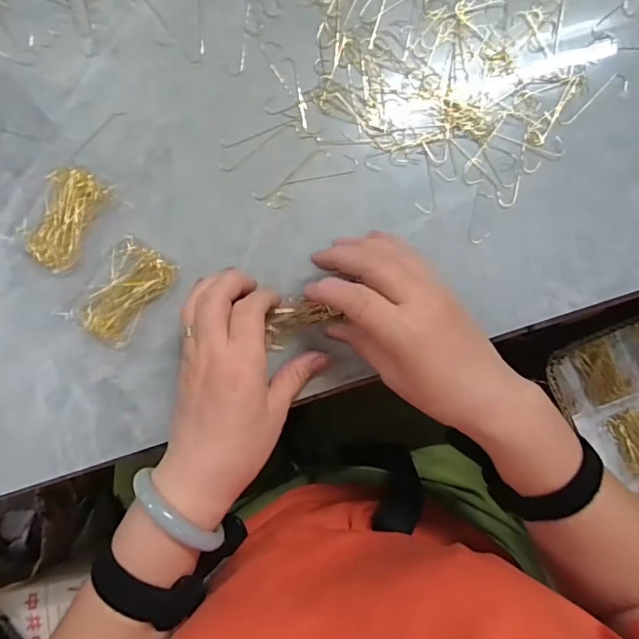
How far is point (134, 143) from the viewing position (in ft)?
1.229

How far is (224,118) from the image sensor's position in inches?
14.95

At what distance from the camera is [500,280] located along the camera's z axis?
369 mm

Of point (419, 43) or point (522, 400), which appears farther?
point (419, 43)

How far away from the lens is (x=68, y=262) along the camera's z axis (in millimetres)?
356

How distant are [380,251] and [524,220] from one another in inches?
5.13

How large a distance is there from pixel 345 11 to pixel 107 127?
19.8 cm

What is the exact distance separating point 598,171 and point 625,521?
24.7cm

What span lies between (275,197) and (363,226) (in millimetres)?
66

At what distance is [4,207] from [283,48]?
9.20 inches

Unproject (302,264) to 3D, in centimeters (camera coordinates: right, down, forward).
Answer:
(-1.2, -4.0, 36.6)

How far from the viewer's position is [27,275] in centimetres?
36.0

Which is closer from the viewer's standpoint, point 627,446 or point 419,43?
point 419,43

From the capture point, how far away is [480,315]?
0.357 m

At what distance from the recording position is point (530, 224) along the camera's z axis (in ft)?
1.244

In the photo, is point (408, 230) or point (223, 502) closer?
point (223, 502)

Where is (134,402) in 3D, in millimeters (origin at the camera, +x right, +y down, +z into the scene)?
(-128, 58, 355)

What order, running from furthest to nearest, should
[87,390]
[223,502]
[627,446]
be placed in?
1. [627,446]
2. [87,390]
3. [223,502]

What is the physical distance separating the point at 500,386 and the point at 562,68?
25.5 cm

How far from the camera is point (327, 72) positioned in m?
0.383

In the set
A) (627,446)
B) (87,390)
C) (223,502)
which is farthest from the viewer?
(627,446)

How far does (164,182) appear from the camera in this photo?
1.222 ft

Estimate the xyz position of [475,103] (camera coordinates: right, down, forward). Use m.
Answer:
(0.117, -0.162, 0.384)
